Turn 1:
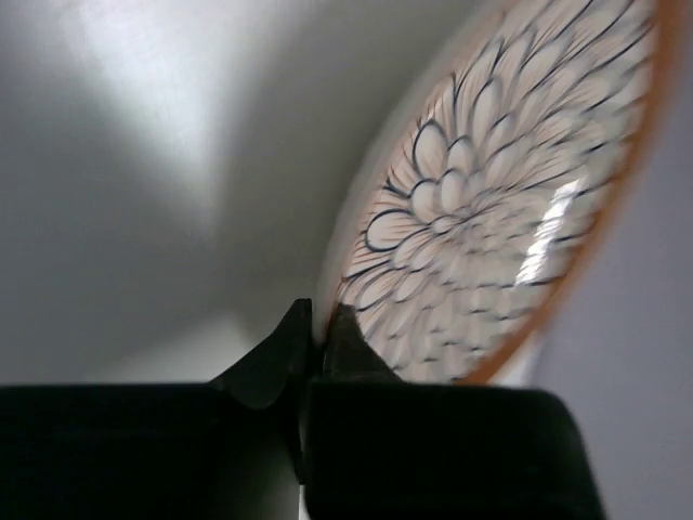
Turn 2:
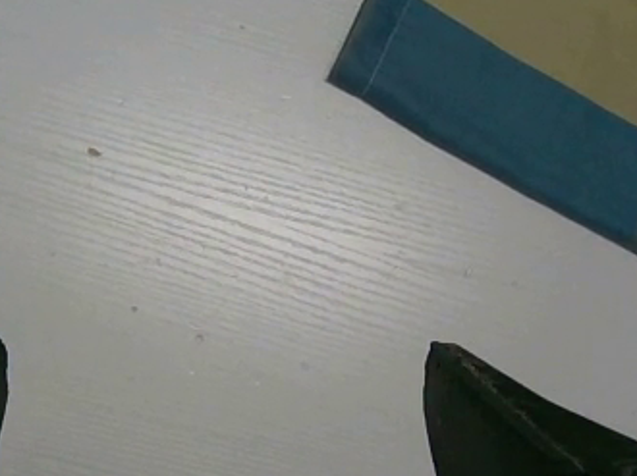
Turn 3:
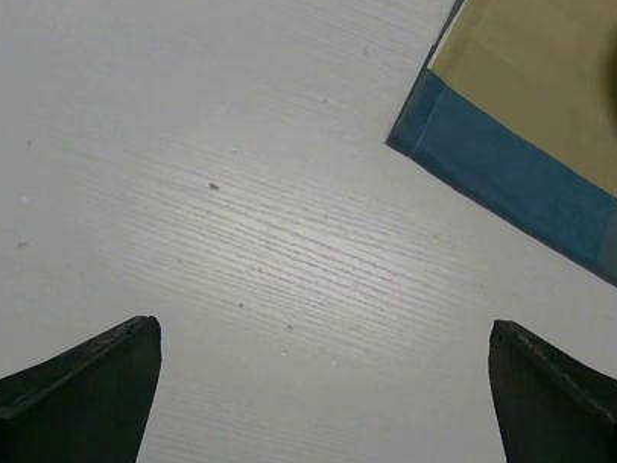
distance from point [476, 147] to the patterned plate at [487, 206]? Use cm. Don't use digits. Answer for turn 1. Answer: three centimetres
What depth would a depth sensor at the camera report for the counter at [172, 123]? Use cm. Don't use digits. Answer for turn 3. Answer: forty centimetres
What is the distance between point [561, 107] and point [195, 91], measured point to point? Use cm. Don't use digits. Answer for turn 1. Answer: fifteen centimetres
